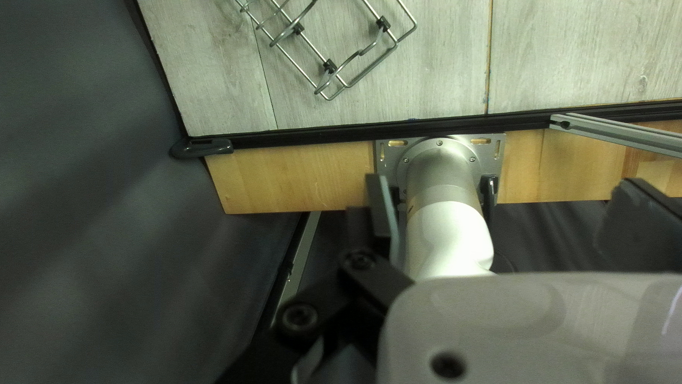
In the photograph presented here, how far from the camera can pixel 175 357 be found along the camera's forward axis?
527mm

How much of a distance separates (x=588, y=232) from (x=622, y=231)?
100.7 cm

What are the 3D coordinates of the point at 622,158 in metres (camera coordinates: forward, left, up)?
(0.540, -0.401, 0.048)

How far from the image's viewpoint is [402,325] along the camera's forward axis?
0.242 ft

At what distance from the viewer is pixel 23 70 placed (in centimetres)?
40.0

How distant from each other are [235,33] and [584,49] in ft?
1.496

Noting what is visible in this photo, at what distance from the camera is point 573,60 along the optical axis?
0.485 meters

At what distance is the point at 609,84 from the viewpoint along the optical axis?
1.615 feet

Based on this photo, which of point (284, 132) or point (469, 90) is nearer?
point (469, 90)

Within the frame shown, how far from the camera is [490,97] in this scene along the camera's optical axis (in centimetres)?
52.6

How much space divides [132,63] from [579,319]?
0.619 meters

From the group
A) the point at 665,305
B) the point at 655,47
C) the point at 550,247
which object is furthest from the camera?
the point at 550,247

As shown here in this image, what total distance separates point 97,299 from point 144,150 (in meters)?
0.215

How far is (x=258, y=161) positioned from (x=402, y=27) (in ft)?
1.012

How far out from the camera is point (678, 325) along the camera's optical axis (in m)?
0.070

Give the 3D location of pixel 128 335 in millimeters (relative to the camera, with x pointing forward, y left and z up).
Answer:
(463, 254, -174)

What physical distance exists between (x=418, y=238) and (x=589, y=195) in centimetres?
36.2

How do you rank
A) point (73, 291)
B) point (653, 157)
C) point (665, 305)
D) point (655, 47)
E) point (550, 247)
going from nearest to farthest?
1. point (665, 305)
2. point (73, 291)
3. point (655, 47)
4. point (653, 157)
5. point (550, 247)

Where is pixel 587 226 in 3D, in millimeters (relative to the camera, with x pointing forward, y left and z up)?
(1002, -653, -91)

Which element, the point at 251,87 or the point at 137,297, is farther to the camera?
the point at 251,87

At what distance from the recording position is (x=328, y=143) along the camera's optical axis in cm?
58.8

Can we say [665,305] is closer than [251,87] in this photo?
Yes

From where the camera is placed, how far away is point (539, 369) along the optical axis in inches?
2.52
